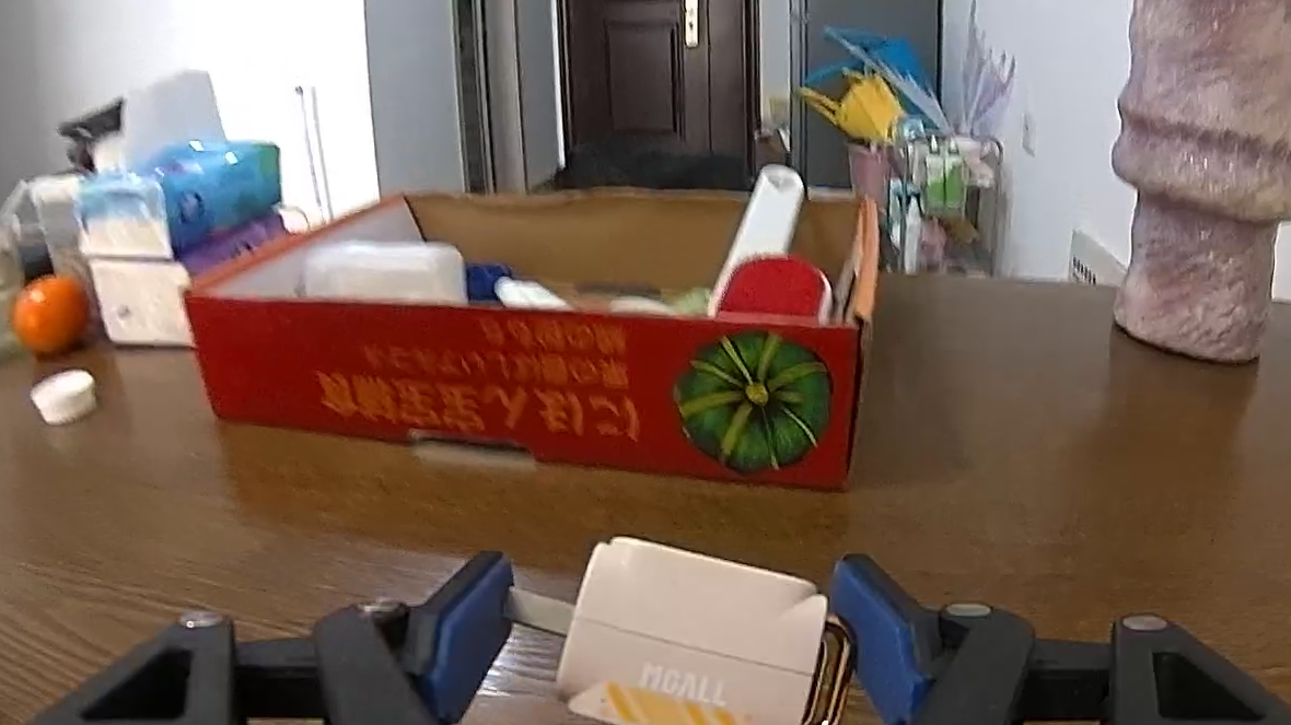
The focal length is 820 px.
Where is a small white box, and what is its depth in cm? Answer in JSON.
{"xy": [695, 644], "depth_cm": 12.1}
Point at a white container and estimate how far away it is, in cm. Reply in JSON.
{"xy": [383, 272], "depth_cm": 41.0}
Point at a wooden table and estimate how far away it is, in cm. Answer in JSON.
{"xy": [1056, 464], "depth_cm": 32.5}
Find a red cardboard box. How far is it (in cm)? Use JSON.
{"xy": [509, 382], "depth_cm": 32.4}
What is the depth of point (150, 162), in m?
0.453
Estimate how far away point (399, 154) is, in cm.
284.1
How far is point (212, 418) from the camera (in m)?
0.381
